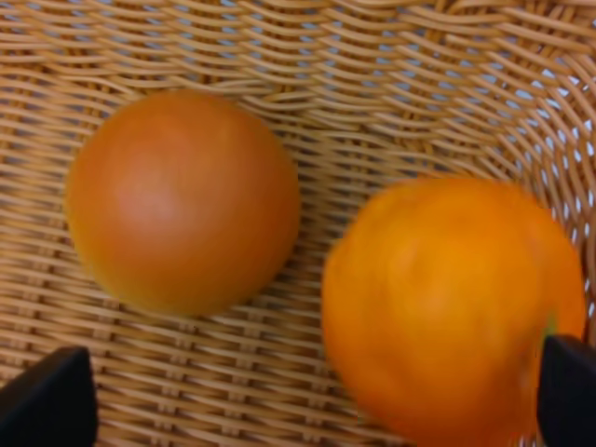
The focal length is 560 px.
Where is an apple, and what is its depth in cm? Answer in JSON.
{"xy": [181, 200], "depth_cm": 15.3}
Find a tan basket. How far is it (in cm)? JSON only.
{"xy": [279, 38], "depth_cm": 19.0}
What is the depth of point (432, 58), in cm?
18.9
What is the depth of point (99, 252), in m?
0.162
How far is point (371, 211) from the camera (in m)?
0.159
